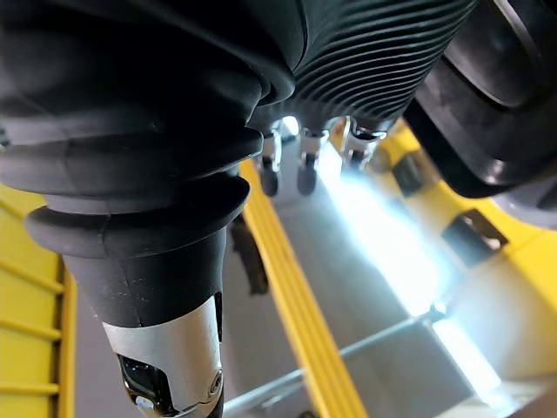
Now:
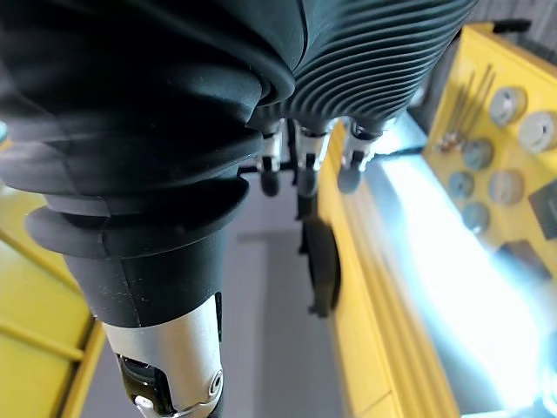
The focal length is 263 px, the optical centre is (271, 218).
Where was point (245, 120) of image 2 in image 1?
on the gripper
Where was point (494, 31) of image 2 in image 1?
hidden
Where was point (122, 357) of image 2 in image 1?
on the gripper
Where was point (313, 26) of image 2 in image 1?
on the gripper
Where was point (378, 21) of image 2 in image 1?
on the gripper
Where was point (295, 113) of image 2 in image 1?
on the gripper
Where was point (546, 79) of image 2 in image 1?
hidden
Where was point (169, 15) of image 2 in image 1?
on the gripper
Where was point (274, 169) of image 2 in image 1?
on the gripper
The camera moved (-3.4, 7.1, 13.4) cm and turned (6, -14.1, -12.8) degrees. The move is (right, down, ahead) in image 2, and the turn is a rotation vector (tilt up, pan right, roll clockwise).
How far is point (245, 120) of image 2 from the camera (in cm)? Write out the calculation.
Match in image 1: it moves with the camera, so can't triangulate
Estimated depth ≈ 6.3 cm
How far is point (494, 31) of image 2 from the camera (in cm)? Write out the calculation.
Match in image 1: hidden, so can't triangulate
Estimated depth ≈ 77.3 cm
